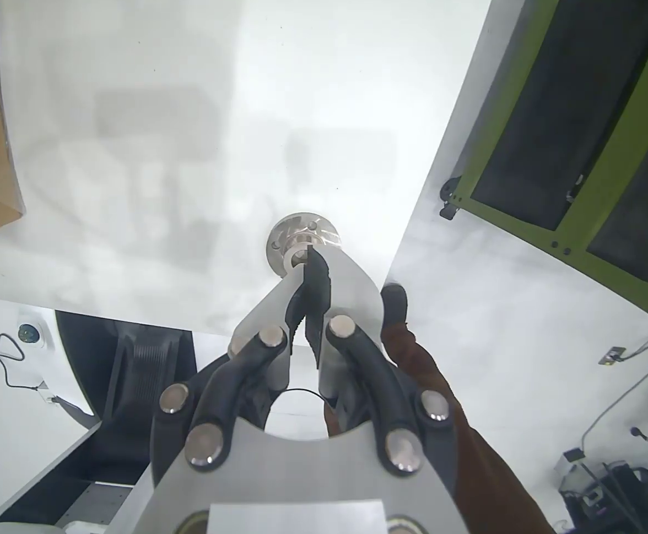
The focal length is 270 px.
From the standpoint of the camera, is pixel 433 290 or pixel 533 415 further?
pixel 533 415

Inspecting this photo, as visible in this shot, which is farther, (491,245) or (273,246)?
(491,245)

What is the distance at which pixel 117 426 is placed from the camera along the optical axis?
0.574 meters

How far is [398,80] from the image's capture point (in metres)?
0.150

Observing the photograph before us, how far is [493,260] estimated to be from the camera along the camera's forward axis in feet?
3.133

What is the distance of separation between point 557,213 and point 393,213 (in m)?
0.823

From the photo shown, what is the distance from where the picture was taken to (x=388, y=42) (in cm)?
14.1

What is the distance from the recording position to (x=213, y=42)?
13.5 centimetres

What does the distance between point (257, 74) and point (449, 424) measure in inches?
7.20

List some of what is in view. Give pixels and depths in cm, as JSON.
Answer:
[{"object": "metal flange", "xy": [282, 243], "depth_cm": 19.1}]

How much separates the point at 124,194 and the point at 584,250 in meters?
0.588

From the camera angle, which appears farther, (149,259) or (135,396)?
(135,396)

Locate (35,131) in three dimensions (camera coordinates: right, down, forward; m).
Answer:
(-0.185, -0.087, 0.145)

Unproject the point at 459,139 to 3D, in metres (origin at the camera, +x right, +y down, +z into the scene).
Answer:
(0.385, -0.365, 0.746)

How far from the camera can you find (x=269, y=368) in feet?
0.264

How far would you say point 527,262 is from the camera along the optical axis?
0.977 metres

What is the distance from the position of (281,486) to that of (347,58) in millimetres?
187

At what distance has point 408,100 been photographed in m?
0.156
